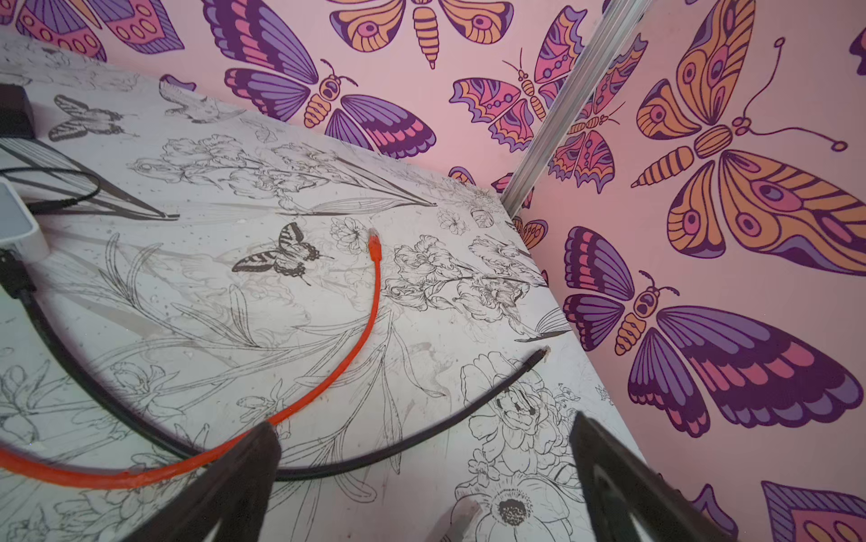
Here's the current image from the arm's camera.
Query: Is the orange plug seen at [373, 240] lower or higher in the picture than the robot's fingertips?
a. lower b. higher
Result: b
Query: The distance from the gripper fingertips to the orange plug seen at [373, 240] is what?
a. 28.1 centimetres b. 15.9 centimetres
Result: a
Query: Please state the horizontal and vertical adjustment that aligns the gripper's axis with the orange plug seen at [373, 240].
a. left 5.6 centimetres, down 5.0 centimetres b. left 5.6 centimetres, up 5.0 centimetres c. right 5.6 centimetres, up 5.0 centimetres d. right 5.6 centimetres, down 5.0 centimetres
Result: a
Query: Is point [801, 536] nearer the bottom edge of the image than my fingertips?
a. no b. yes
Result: b
